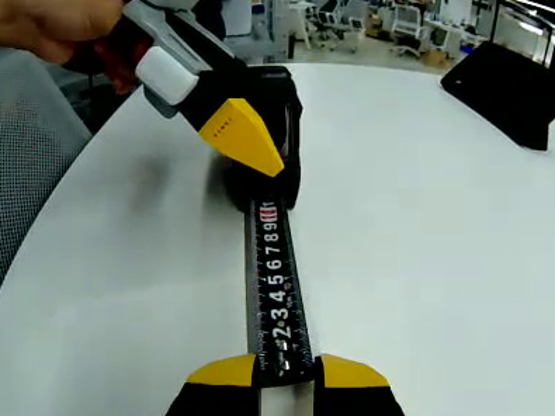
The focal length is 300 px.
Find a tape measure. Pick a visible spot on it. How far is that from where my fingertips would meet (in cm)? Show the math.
Where the fingertips would meet: pixel (299, 345), depth ≈ 12.5 cm
Tape measure: pixel (277, 322), depth ≈ 12.5 cm
Ahead = object depth - fingertip depth = 12.5 - 12.5 = 0.0 cm
Right of the fingertips ≈ -1.0 cm
Down from the fingertips ≈ -1.2 cm
Straight-line distance = √(ahead² + right² + down²) = √(0.0² + (-1.0)² + (-1.2)²) = 1.6 cm
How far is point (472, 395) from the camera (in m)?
0.11
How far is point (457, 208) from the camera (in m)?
0.21
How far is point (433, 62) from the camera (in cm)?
345.2
